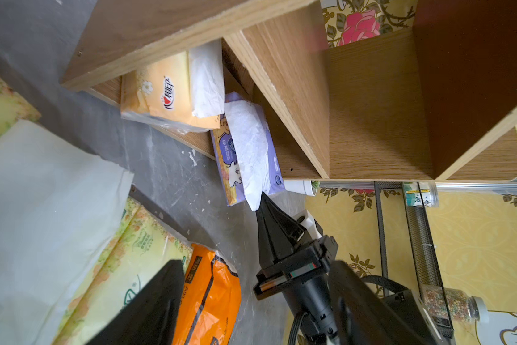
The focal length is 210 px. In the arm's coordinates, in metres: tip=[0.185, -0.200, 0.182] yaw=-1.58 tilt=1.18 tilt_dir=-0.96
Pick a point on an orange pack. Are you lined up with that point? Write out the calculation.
Orange pack: at (211, 297)
Where the gripper would land if lowered straight down: (105, 238)
Gap right in the image ≈ 0.100 m
Gap up in the image ≈ -0.079 m
Image right, in the arm's axes = (cos(yaw), sin(yaw)) = (cos(-1.58), sin(-1.58)) = (-0.009, -1.000)
Image up, in the arm's axes = (-sin(yaw), cos(yaw)) = (1.000, -0.009)
Move = gap right × image right + gap up × image up = 0.100 × (-0.009, -1.000) + (-0.079) × (1.000, -0.009) = (-0.080, -0.099) m
Target = tip + move = (0.185, -0.200) + (-0.080, -0.099) = (0.105, -0.299) m
Distance to move = √((-0.080)² + (-0.099)²) = 0.127 m
Lined up (within 0.02 m)? 0.127 ≥ 0.02, so no
